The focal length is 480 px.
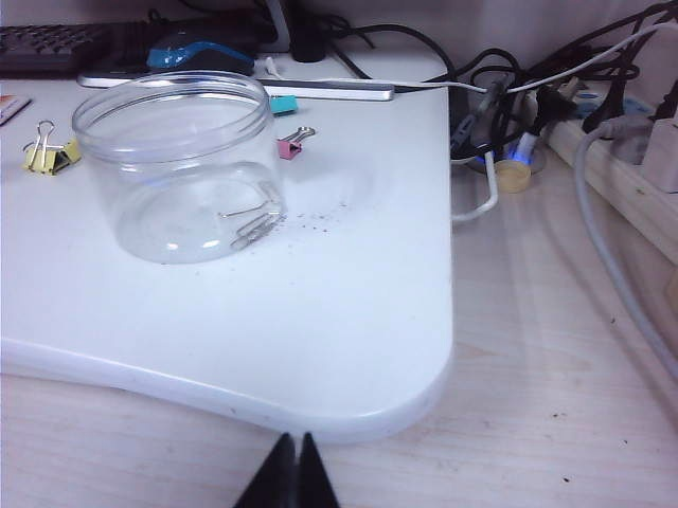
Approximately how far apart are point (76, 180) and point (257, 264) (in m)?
0.16

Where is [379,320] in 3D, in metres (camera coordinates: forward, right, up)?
(0.219, 0.016, -0.031)

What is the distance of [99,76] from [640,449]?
0.52 metres

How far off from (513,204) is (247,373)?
28.1 cm

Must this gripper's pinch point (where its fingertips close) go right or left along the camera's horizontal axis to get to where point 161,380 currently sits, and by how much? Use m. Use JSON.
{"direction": "left", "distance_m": 0.065}

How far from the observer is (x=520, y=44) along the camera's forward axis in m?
0.52

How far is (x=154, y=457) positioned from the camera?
0.23 metres

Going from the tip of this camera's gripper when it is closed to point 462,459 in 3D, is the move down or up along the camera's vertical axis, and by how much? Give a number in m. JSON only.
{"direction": "down", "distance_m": 0.060}

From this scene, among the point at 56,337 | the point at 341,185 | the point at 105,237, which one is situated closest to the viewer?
the point at 56,337

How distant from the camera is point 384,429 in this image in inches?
7.29

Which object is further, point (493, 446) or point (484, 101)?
point (484, 101)

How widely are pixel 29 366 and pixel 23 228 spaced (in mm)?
102

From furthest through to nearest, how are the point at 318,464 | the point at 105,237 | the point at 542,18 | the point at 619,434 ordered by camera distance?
1. the point at 542,18
2. the point at 105,237
3. the point at 619,434
4. the point at 318,464

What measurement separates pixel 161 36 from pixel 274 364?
0.41 meters

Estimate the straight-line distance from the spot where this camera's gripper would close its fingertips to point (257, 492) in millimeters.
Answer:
18

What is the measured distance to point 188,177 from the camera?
244 millimetres

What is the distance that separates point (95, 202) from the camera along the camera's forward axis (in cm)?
30.3

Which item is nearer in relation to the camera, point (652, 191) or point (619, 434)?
point (619, 434)

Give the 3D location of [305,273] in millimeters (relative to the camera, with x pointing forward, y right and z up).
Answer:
(246, -20, -11)

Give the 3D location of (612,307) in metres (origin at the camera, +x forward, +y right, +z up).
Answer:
(0.301, 0.166, -0.034)

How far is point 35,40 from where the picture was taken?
503 millimetres

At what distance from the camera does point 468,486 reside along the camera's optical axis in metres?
0.22

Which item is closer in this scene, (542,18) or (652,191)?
(652,191)

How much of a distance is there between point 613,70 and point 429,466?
419mm

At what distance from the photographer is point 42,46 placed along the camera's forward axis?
19.19 inches

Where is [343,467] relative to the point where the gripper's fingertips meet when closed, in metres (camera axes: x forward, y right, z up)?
(0.128, 0.008, -0.063)

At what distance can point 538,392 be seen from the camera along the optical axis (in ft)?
0.84
